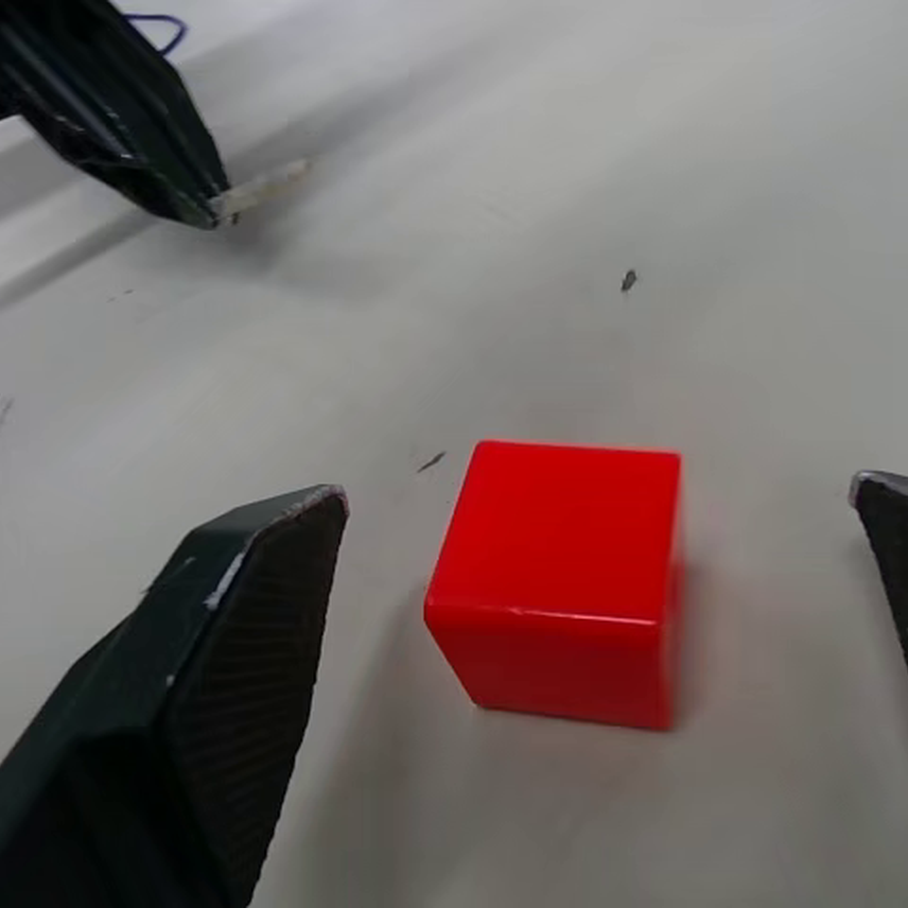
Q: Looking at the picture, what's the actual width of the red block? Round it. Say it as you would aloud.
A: three centimetres
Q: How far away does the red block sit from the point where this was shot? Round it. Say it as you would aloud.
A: nine centimetres
